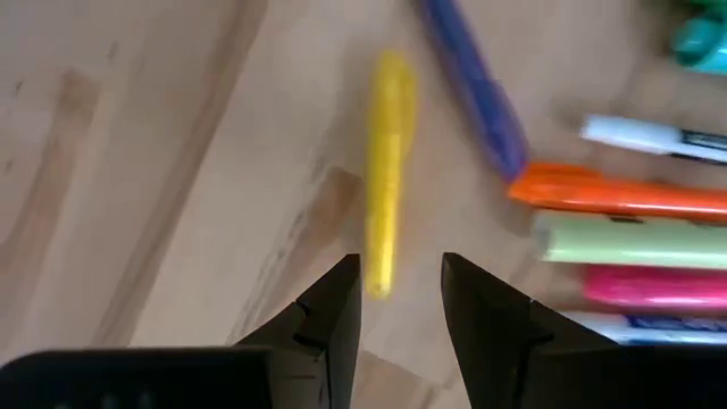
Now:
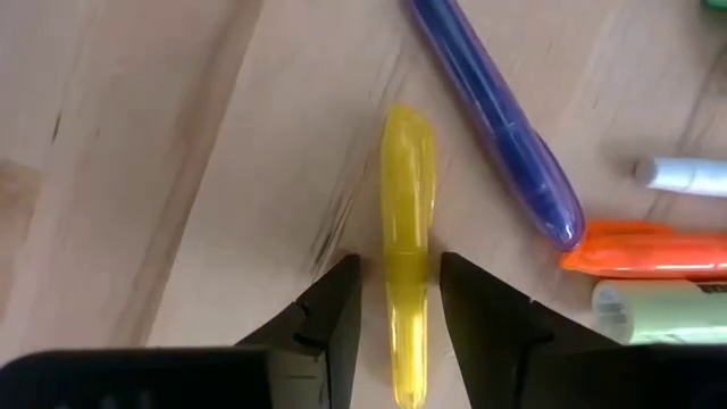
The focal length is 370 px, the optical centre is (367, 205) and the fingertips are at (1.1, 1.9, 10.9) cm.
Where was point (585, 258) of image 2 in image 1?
[525, 190]
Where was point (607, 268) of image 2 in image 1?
[542, 200]
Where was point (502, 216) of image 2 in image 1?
[466, 151]
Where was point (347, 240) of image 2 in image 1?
[339, 159]
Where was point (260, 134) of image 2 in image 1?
[277, 70]
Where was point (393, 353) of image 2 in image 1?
[366, 250]
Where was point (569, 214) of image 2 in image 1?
[515, 153]
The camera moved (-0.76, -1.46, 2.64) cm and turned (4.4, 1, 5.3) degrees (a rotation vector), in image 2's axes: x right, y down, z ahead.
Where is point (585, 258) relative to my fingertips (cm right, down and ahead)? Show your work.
In image 1: (525, 190)
Lens distortion: small
Without the rotation = (525, 190) rotated by (-4.4, -1, -5.3) degrees = (516, 204)
Disparity in x = 516 − 585 = -69 px
Pixels from centre = 516 − 367 = 149 px
Depth = (focal length × move right − pixels from centre × move ahead) / disparity = (370 × (-0.76) − 149 × 2.64) / (-69) = (-281.2 − 393.36) / (-69) = -674.56 / (-69) = 9.8 cm
Right of the camera = (x − centre x) × depth / focal length = (585 − 367) × 9.8 / 370 = 5.8 cm
Down from the camera = (y − centre y) × depth / focal length = (258 − 205) × 9.8 / 370 = 1.4 cm
Offset = (right, down, depth) − fingertips = (5.8, 1.4, 9.8) − (1.1, 1.9, 10.9) = (4.7, -0.5, -1.1) cm
If I closed now, would that point be between the fingertips? maybe
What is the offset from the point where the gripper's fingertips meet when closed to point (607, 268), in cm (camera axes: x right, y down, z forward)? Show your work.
In image 1: (542, 200)
Lens distortion: small
Without the rotation = (542, 200) rotated by (-4.4, -1, -5.3) degrees = (534, 213)
Disparity in x = 534 − 607 = -73 px
Pixels from centre = 534 − 367 = 167 px
Depth = (focal length × move right − pixels from centre × move ahead) / disparity = (370 × (-0.76) − 167 × 2.64) / (-73) = (-281.2 − 440.88) / (-73) = -722.08 / (-73) = 9.9 cm
Right of the camera = (x − centre x) × depth / focal length = (607 − 367) × 9.9 / 370 = 6.4 cm
Down from the camera = (y − centre y) × depth / focal length = (268 − 205) × 9.9 / 370 = 1.7 cm
Offset = (right, down, depth) − fingertips = (6.4, 1.7, 9.9) − (1.1, 1.9, 10.9) = (5.3, -0.2, -1.0) cm
If I closed now, would that point be between the fingertips? no
